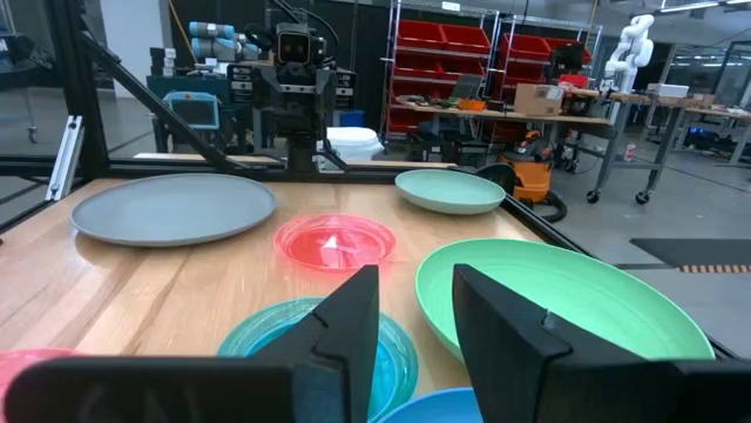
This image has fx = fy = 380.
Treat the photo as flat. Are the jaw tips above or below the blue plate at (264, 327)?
Above
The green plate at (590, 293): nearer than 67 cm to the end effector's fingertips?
Yes
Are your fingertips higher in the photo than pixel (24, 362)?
Yes
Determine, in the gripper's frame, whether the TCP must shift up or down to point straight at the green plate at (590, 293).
down
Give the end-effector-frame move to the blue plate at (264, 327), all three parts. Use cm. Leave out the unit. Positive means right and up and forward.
[-11.0, -15.6, 18.5]
